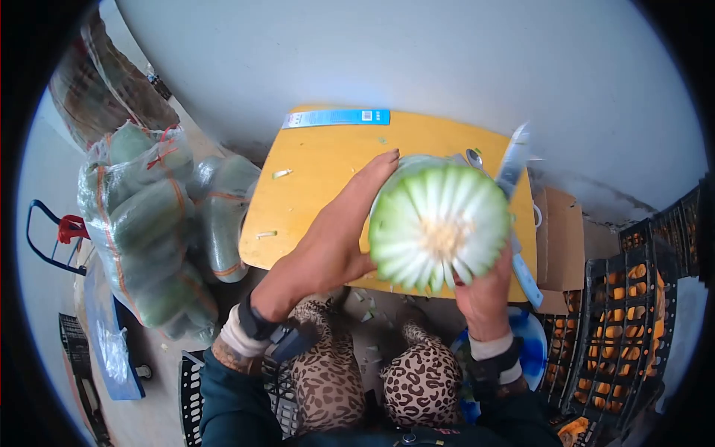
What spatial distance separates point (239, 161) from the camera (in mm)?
567

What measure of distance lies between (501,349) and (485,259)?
148 millimetres

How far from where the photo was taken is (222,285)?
55.9 centimetres

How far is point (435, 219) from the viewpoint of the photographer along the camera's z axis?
16.0 centimetres

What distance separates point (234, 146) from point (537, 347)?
4.035 ft

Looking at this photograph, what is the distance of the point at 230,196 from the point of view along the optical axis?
1.621 feet

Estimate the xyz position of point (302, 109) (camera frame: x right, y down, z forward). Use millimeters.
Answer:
(-158, -299, 495)

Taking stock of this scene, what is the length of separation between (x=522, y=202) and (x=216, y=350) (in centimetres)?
59.5

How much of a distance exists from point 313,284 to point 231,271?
41.2cm

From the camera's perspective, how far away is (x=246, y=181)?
546 mm

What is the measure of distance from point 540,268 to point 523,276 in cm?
15.7

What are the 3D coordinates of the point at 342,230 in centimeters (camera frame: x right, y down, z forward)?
(-2.0, 0.0, 18.8)

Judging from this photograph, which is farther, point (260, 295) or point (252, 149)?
point (252, 149)

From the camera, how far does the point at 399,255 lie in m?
0.176

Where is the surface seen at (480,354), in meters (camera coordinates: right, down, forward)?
(0.147, 0.160, 0.236)

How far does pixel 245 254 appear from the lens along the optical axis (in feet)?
1.286

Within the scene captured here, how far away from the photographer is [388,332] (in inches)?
24.31

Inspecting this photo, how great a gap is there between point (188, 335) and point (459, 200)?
2.683ft

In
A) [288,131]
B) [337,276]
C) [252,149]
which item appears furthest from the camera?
[252,149]

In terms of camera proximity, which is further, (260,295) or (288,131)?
(288,131)

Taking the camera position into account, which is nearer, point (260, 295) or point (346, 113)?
point (260, 295)

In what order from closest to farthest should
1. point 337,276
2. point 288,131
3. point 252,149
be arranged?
point 337,276, point 288,131, point 252,149

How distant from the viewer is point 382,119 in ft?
1.546
